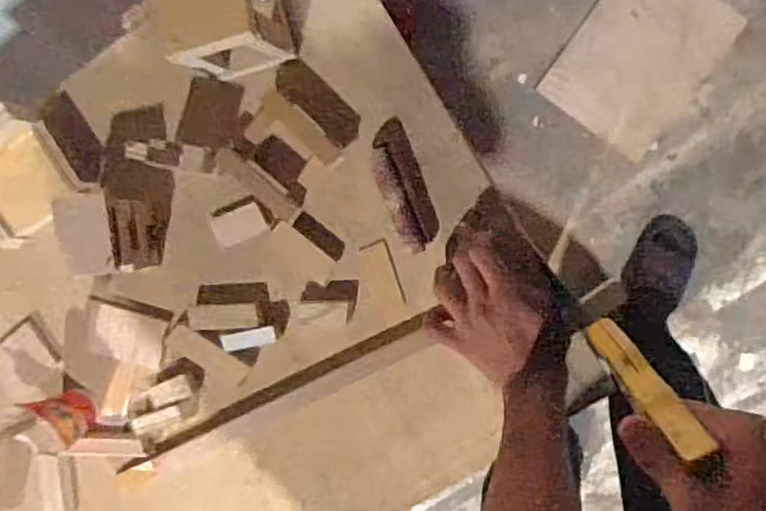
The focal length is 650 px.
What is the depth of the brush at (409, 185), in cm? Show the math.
Edges: (380, 127), (426, 251)
True size parallel to the image plane ≈ 12.0 cm
Apparent size = √((426 − 380)² + (251 − 127)²) = 132 px
Distance from the camera = focal length × true size / apparent size = 650 × 12.0 / 132 = 59.1 cm
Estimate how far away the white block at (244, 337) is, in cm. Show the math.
Edges: (221, 346), (276, 335)
True size parallel to the image plane ≈ 5.4 cm
Apparent size = √((276 − 221)² + (346 − 335)²) = 56 px
Distance from the camera = focal length × true size / apparent size = 650 × 5.4 / 56 = 62.7 cm
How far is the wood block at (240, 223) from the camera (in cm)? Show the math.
Edges: (213, 234), (264, 211)
True size parallel to the image plane ≈ 5.3 cm
Apparent size = √((264 − 213)² + (234 − 211)²) = 56 px
Distance from the camera = focal length × true size / apparent size = 650 × 5.3 / 56 = 61.5 cm
